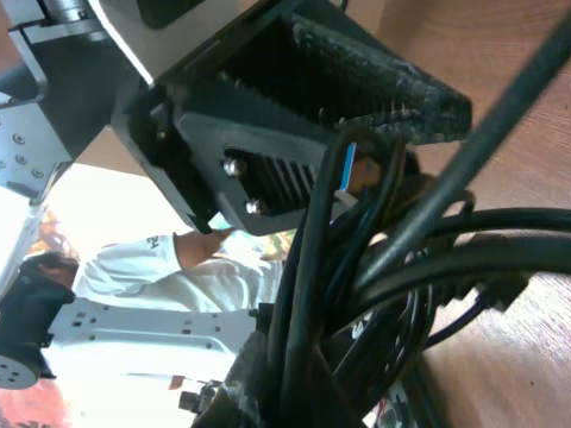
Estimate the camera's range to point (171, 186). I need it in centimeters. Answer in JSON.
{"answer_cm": 14.9}
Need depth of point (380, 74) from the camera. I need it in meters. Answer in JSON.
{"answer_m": 0.132}
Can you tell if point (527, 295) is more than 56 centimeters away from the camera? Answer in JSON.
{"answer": false}
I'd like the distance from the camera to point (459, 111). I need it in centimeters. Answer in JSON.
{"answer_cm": 12.5}
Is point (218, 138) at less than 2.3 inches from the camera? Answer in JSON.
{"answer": false}
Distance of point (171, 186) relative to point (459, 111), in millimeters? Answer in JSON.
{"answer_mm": 106}
